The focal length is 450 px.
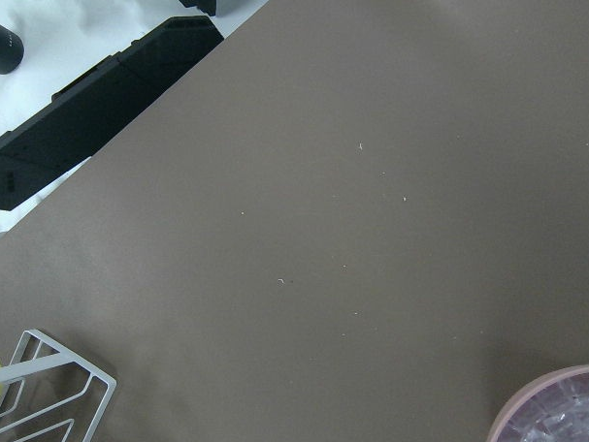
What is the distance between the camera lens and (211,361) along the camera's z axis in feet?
1.609

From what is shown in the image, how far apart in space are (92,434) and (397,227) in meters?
0.412

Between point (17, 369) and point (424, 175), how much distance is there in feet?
1.480

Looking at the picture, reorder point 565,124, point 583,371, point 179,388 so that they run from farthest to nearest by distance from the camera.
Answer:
point 179,388 → point 565,124 → point 583,371

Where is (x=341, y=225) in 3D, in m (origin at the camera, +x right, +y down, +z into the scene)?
(0.049, 0.005, 0.473)

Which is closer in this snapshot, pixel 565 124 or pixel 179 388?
pixel 565 124

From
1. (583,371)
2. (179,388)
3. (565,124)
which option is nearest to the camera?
(583,371)

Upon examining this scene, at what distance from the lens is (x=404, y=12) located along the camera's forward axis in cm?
47.9

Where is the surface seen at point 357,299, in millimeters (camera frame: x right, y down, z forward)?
(64, 81, 462)

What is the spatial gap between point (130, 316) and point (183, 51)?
31.4 cm

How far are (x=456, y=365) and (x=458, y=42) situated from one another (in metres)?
0.325

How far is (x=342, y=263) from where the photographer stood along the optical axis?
469mm

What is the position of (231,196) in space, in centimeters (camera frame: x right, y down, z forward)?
(-7.0, -2.8, 50.3)

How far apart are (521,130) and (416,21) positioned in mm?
157

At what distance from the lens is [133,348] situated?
512 mm

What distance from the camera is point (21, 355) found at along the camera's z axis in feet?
1.771

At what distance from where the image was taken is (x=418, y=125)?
0.464 metres

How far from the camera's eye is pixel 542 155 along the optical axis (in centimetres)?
43.5

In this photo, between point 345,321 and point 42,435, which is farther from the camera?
point 42,435

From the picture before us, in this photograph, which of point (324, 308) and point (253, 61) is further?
point (253, 61)

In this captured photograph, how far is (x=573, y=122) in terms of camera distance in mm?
432

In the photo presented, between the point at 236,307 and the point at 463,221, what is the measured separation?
0.252 metres

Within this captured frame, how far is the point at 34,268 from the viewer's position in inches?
21.73
